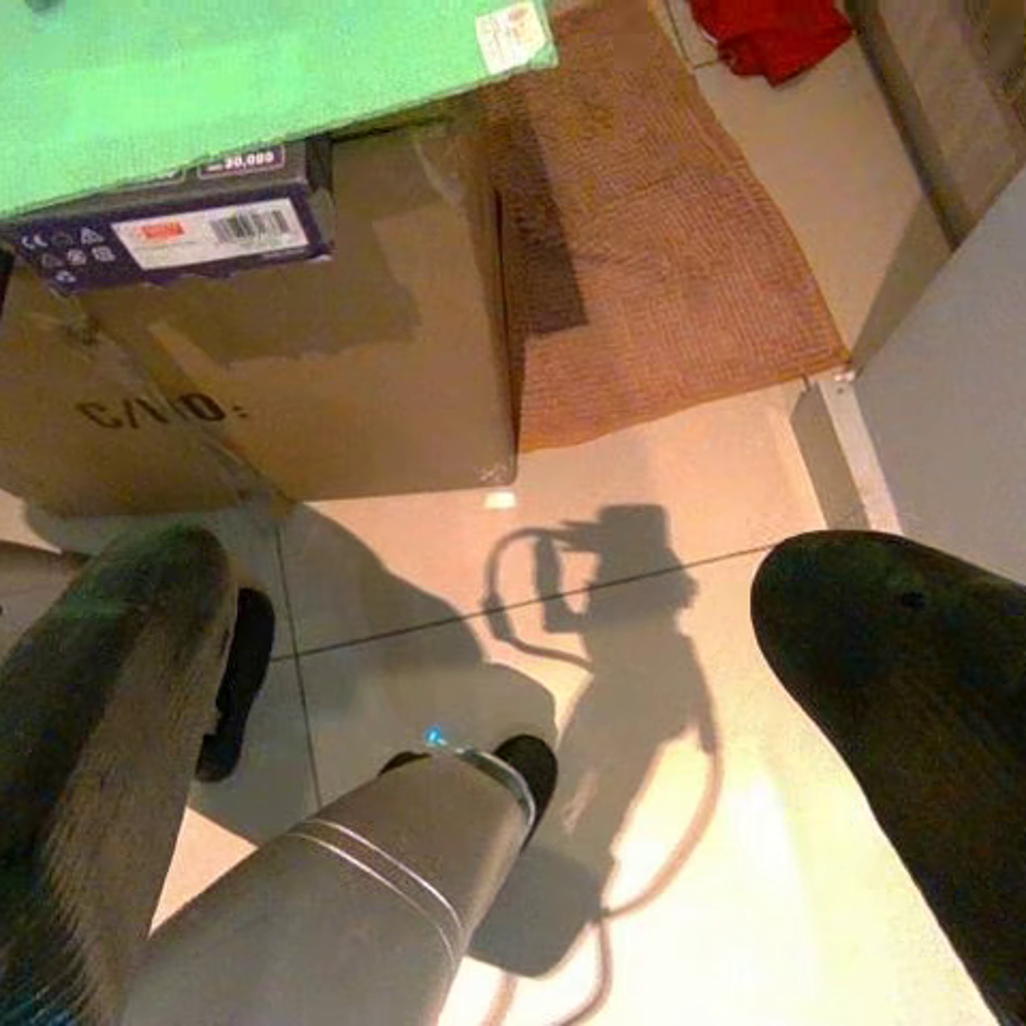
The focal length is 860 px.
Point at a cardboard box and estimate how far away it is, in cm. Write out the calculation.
Position in the image: (255, 208)
Endpoints: (19, 254), (329, 195)
Span in the image = √((329 - 19)² + (254 - 195)²) = 316 px
Actual span ≈ 13.5 cm
Depth = focal length × actual span / span in the image = 860 × 13.5 / 316 = 36.7 cm
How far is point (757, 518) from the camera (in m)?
0.79
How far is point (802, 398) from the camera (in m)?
0.79
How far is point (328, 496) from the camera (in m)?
0.86
